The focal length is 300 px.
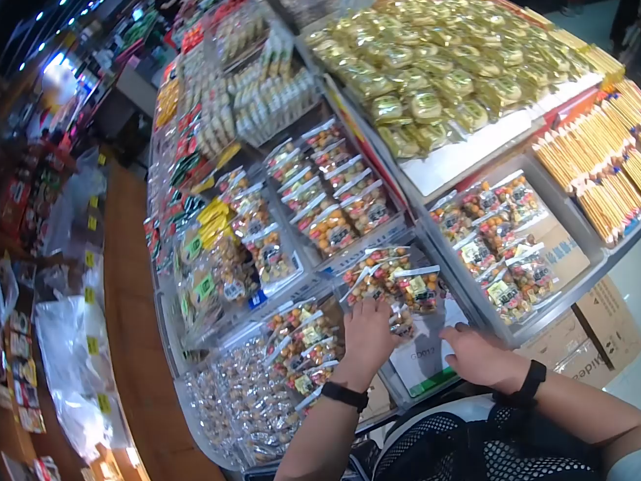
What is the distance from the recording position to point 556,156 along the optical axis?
448mm

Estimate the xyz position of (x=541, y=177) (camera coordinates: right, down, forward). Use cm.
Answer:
(44.2, -13.3, 48.2)

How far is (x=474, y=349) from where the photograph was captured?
1.132ft

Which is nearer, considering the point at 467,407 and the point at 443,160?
the point at 467,407

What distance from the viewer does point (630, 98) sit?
37.6cm

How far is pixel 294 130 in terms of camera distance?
25.48 inches

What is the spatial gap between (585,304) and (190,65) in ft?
5.361

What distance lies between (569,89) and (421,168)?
0.396m

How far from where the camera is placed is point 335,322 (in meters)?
0.651

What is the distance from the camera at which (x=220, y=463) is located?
0.595 meters

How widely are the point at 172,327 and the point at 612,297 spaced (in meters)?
1.449

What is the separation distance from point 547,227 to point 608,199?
15.2cm

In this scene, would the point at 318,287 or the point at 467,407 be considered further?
the point at 318,287

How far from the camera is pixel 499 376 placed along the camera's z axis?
0.989 feet

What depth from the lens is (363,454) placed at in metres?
0.588

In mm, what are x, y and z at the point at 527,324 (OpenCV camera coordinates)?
(362, 155, 430)

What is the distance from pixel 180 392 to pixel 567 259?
1010mm

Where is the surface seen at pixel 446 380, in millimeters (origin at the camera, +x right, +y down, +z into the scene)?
(232, 278, 507)

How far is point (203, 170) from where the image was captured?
0.649 m

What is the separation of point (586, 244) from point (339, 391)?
0.538 metres
